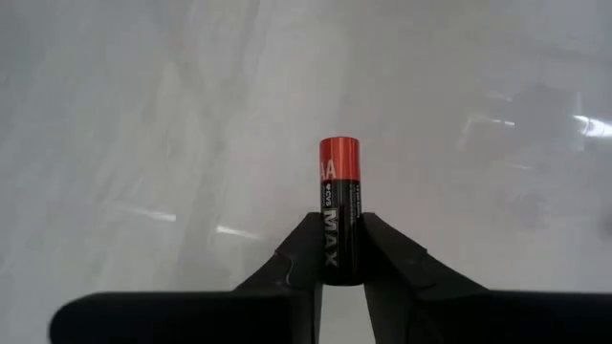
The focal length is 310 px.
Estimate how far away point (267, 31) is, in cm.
20.3
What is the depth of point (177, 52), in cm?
19.4
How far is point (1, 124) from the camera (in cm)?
17.3
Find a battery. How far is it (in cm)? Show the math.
Pixel: (340, 178)
Opposite edges: (339, 137), (343, 285)
Size in pixels = √((343 − 339)² + (285 − 137)²) = 148 px
True size ≈ 4.5 cm
Distance from the camera = focal length × true size / size in pixels = 310 × 4.5 / 148 = 9.4 cm
